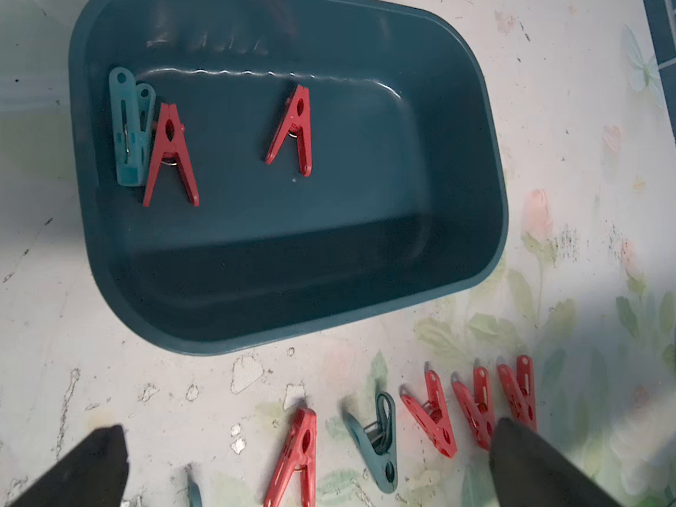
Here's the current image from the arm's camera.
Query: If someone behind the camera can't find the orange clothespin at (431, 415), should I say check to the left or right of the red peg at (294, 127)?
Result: Right
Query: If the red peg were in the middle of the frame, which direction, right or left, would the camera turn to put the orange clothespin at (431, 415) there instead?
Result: Right
